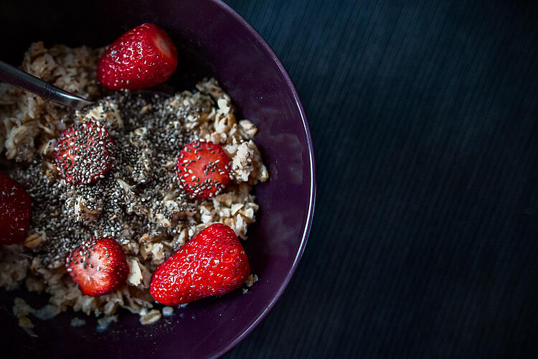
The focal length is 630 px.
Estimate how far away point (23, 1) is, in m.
0.23
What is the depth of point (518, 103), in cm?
26.8
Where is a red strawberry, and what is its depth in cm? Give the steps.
Location: (201, 268)
Endpoints: (151, 295), (242, 246)
Apparent size = √((242 − 151)² + (295 − 246)²) = 103 px
Physical size ≈ 3.6 cm
Depth = focal length × physical size ÷ apparent size = 630 × 3.6 ÷ 103 = 22.0 cm
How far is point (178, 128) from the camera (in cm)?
24.1
